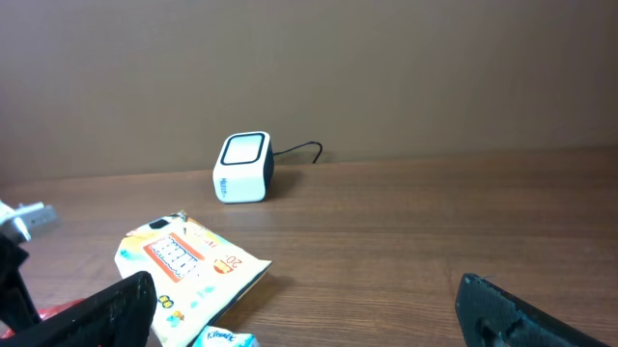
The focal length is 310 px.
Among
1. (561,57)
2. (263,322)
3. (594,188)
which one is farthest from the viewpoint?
(561,57)

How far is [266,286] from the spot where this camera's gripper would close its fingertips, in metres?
0.275

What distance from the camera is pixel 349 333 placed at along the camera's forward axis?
0.283 m

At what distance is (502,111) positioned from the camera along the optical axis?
1.827ft

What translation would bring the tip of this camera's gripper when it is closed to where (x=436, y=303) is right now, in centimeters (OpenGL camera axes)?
(12.6, -9.1, -20.4)

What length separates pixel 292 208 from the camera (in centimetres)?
49.4

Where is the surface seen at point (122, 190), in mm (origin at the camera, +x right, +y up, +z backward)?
(-389, -38, -658)

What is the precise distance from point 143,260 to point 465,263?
1.195ft

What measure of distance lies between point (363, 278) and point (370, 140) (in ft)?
1.111

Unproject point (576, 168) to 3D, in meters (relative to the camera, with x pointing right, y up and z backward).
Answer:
(0.421, 0.006, -0.481)

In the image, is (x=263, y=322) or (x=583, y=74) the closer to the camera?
(x=263, y=322)

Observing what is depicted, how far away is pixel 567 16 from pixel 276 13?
18.21 inches

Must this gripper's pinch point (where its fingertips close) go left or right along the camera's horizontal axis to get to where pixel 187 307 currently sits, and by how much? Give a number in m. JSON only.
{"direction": "left", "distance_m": 0.116}

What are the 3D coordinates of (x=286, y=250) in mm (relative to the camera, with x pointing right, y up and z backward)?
(-26, -100, -404)

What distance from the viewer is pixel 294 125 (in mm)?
635

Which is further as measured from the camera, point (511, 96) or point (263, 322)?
point (511, 96)

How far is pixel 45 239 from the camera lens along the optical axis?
0.517 meters

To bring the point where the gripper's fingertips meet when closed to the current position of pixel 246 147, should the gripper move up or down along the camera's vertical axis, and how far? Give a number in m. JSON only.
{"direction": "up", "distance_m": 0.078}

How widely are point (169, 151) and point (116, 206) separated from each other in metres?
0.173

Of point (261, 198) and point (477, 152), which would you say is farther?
point (477, 152)

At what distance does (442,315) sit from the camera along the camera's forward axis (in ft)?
0.936

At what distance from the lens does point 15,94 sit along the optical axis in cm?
71.2

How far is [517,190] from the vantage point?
0.451 meters

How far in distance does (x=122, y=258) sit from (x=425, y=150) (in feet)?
1.748

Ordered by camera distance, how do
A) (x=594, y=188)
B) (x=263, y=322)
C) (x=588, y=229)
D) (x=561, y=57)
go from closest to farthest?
(x=263, y=322) → (x=588, y=229) → (x=594, y=188) → (x=561, y=57)

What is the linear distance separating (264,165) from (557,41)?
0.513 m

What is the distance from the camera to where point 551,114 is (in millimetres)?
544
